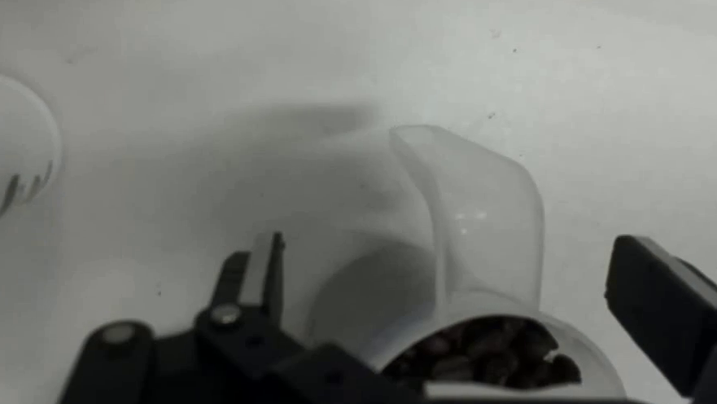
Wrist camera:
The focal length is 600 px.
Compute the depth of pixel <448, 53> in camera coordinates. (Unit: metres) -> About 0.220 m
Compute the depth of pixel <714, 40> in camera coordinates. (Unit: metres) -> About 0.243 m
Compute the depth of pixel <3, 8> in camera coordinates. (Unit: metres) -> About 0.184 m
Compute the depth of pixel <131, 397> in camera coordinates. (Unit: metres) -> About 0.091 m
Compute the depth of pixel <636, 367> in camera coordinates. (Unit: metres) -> About 0.261 m
